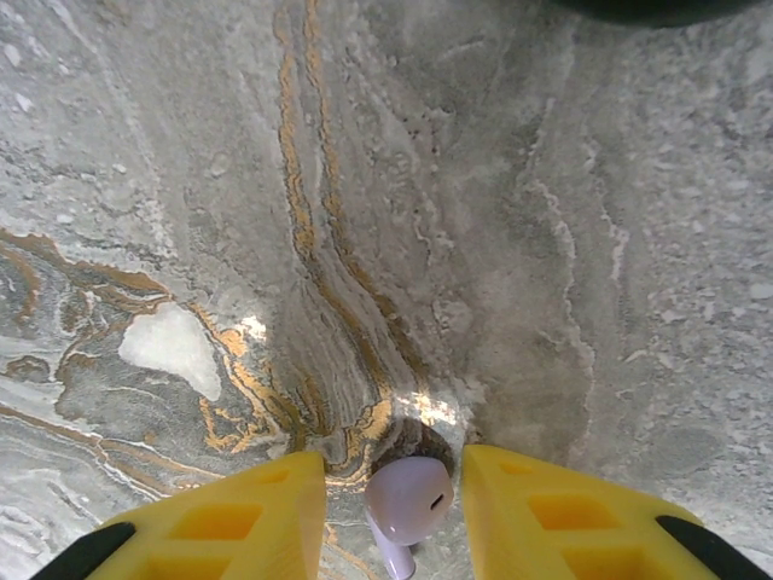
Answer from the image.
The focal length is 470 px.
(1) Let me know the depth of the lilac earbud seen at (x=408, y=494).
Solution: 3.4 inches.
(2) Sideways adjustment for the lilac earbud seen at (x=408, y=494)?
Solution: Right: 0.1 inches.
